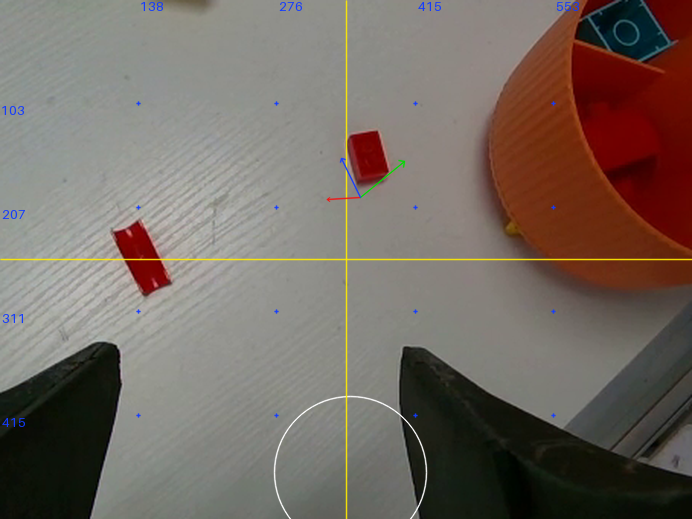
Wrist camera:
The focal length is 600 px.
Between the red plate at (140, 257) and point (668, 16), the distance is 288 mm.
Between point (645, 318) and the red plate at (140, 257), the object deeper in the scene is point (645, 318).
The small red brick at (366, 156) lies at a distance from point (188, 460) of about 179 mm.
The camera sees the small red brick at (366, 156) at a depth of 323 mm.
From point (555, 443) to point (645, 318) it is 297 mm.
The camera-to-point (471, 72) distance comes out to 357 mm.
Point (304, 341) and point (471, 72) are 183 mm apart.
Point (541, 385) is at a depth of 330 mm.
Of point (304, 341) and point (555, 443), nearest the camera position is point (555, 443).
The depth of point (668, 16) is 322 mm.
